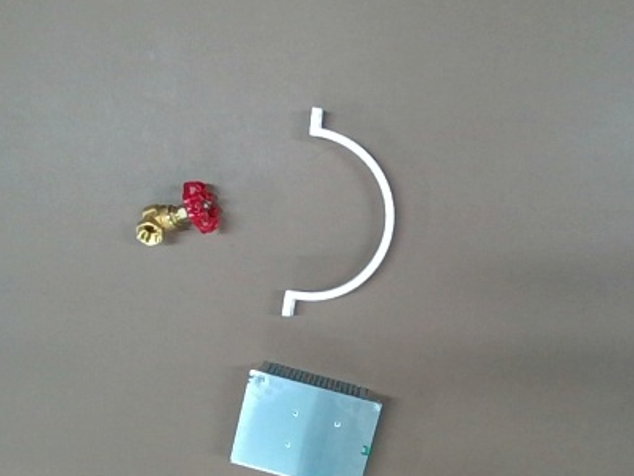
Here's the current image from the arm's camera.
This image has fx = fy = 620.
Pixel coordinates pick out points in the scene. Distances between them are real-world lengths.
Measured point to point, the point at (401,11) and the point at (568,346) are 35.7 cm apart.
The distance of the point at (171,360) from the point at (338,345) is about 17.2 cm.
Along the camera's viewing axis, the point at (401,11) is 58.1 cm out.
